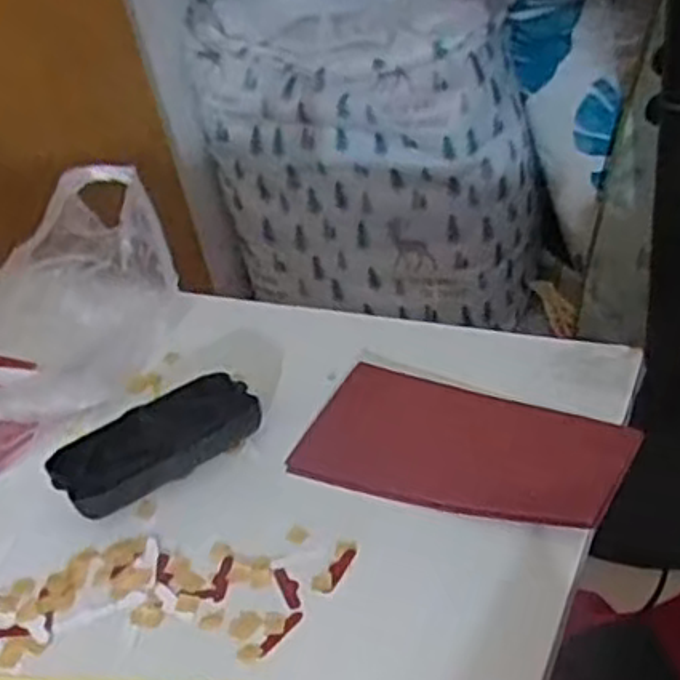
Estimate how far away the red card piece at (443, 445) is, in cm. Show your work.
Endpoints: (316, 416), (616, 491)
Real size ≈ 17.1 cm
Apparent size = √((616 - 316)² + (491 - 416)²) = 309 px
Focal length ≈ 890 px
Depth = focal length × real size / apparent size = 890 × 17.1 / 309 = 49.3 cm
